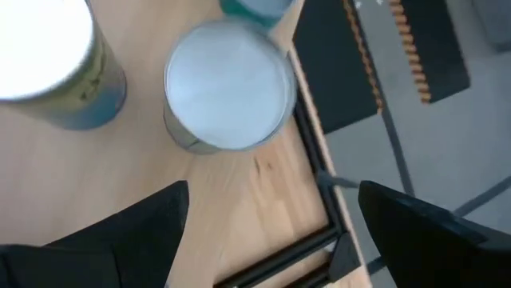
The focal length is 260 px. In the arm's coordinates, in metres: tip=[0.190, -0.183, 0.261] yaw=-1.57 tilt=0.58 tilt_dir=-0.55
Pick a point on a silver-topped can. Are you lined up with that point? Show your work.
Silver-topped can: at (62, 84)
Spot straight below the gripper: (221, 184)
Gap right in the image ~ -0.089 m
Gap up in the image ~ 0.044 m
Image right, in the arm's axes = (cos(yaw), sin(yaw)) = (cos(-1.57), sin(-1.57)) = (0.001, -1.000)
Image up, in the arm's axes = (-sin(yaw), cos(yaw)) = (1.000, 0.001)
Move = gap right * image right + gap up * image up = -0.089 * (0.001, -1.000) + 0.044 * (1.000, 0.001) = (0.044, 0.089) m
New position = tip + move = (0.190, -0.183) + (0.044, 0.089) = (0.234, -0.094) m
Distance to move = sqrt(0.044**2 + 0.089**2) = 0.099 m
Lined up (within 0.02 m)? 0.099 >= 0.02, so no
